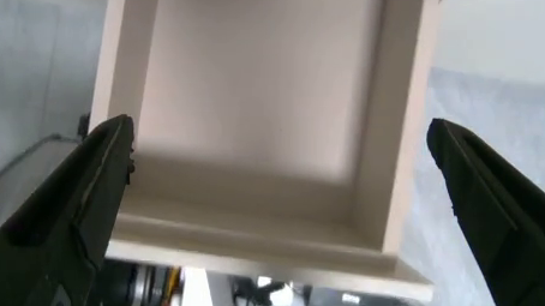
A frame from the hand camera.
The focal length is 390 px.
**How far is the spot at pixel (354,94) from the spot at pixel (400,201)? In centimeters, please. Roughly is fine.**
19 cm.

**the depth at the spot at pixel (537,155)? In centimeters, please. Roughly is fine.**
92 cm.

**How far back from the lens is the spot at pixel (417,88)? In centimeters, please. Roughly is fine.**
40 cm.

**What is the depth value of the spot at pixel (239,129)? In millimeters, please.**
536 mm.

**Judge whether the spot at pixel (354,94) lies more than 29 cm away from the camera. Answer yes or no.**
Yes.

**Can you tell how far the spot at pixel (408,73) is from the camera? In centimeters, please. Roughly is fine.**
41 cm.

